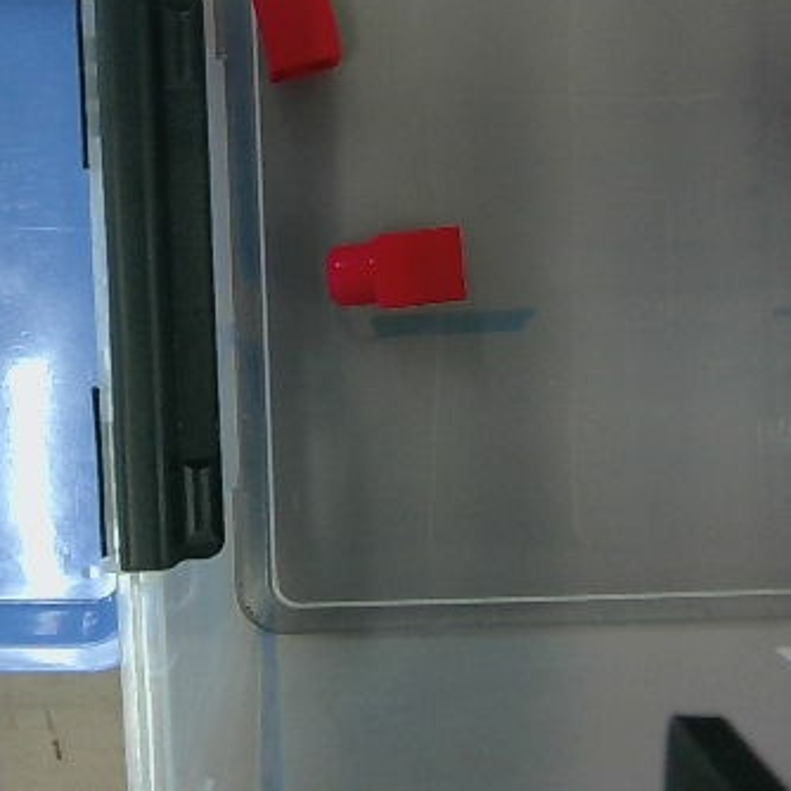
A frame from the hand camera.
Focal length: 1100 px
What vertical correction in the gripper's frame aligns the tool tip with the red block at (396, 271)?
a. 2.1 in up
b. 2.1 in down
a
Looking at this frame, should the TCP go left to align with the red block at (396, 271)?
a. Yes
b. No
b
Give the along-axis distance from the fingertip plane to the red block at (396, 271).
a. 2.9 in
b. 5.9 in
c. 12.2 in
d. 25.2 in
c
